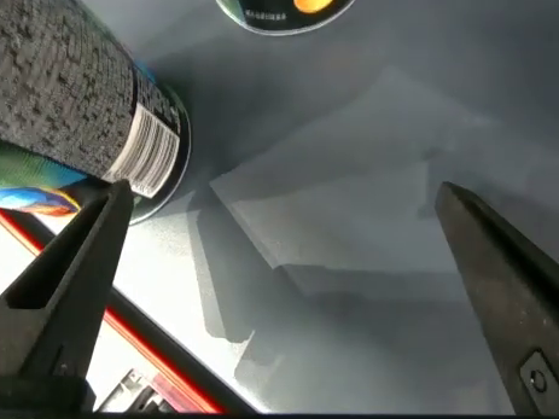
distance from camera to the surface at (88,38) (cm)? No need to be exact.
10 centimeters
How far away from the viewer does the surface at (417,74) sit (cm)? No need to be exact.
15 centimeters
Tell me how far into the scene the surface at (133,75) sits, measured from the camera. (Unit: cm) No need to be exact.
12 centimeters
I need to know: is the surface at (67,250) nearer the camera than the surface at (365,112) is? (Y/N)
Y
Compute the depth of the surface at (414,164) in camera coordinates. (Unit: cm) No need to be exact.
14 centimeters
Distance, the surface at (67,250) to the surface at (417,74) (cm)? No need to be exact.
13 centimeters
Distance of the surface at (133,75) relative to the surface at (507,283) (cm)? No need to be exact.
11 centimeters
Has the surface at (507,283) got more than 6 centimeters of space between it and the camera? (Y/N)
Y
